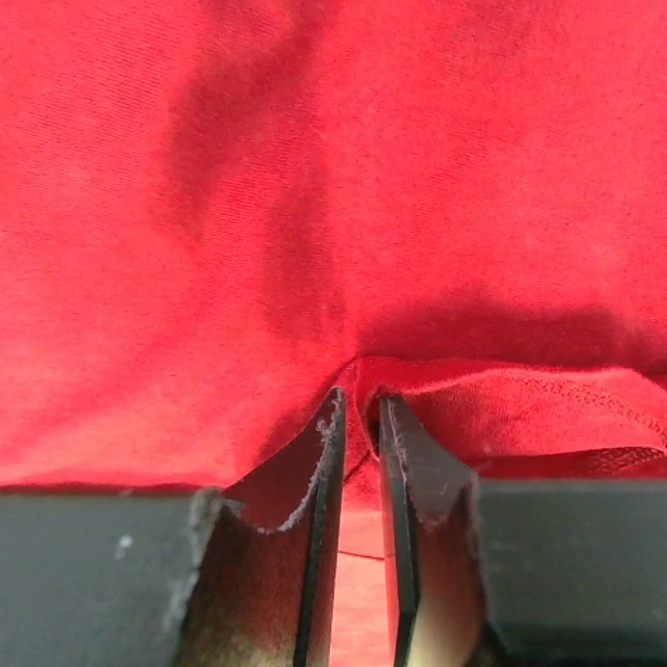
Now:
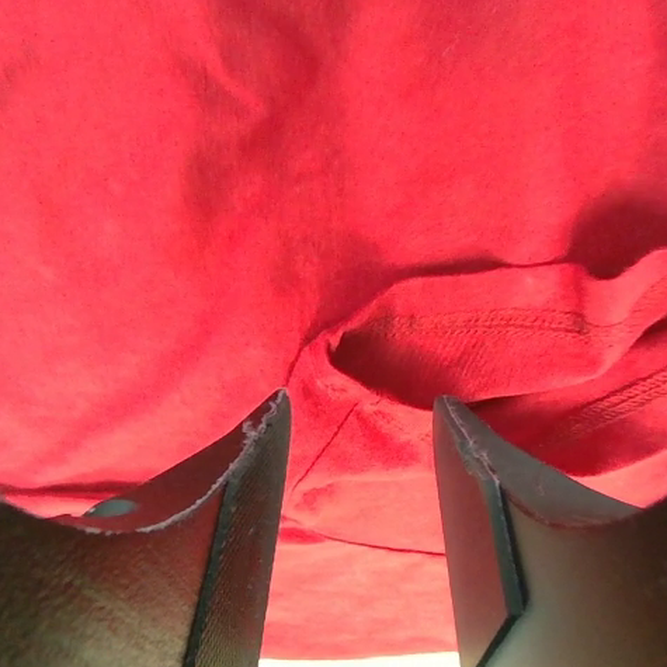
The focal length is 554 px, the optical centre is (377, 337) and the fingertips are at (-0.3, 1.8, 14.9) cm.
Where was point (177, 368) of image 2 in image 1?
[160, 354]
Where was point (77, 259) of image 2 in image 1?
[33, 212]
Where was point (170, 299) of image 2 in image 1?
[153, 269]
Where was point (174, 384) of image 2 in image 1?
[155, 372]
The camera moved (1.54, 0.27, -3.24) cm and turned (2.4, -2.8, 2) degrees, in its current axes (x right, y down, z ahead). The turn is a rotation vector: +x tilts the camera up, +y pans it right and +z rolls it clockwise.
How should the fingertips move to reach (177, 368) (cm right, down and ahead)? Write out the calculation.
Same point in image 1: (160, 354)
Lens distortion: small
Without the rotation = (160, 354) rotated by (-2.4, 2.8, -2) degrees = (191, 384)
Shift in y = 384 - 368 = 16 px
Pixels from centre = 384 - 337 = 47 px
Depth = (focal length * move down - pixels from centre * move ahead) / shift = (554 * 0.27 - 47 * (-3.24)) / 16 = (149.58 - (-152.28)) / 16 = 301.86 / 16 = 18.9 cm
Right of the camera = (x - centre x) * depth / focal length = (177 - 377) * 18.9 / 554 = -6.8 cm
Down from the camera = (y - centre y) * depth / focal length = (368 - 337) * 18.9 / 554 = 1.1 cm
From the fingertips = (right, down, depth) - fingertips = (-6.8, 1.1, 18.9) - (-0.3, 1.8, 14.9) = (-6.5, -0.7, 4.0) cm
Between the fingers? no
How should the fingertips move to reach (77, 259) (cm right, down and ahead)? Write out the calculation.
Same point in image 1: (33, 212)
Lens distortion: small
Without the rotation = (33, 212) rotated by (-2.4, 2.8, -2) degrees = (68, 250)
Shift in x = 68 - 77 = -9 px, too small to triangulate
Depth by eye: about 17.0 cm
Right of the camera = (x - centre x) * depth / focal length = (77 - 377) * 17.0 / 554 = -9.2 cm
Down from the camera = (y - centre y) * depth / focal length = (259 - 337) * 17.0 / 554 = -2.4 cm
From the fingertips = (right, down, depth) - fingertips = (-9.2, -2.4, 17.0) - (-0.3, 1.8, 14.9) = (-8.9, -4.2, 2.1) cm
Between the fingers? no
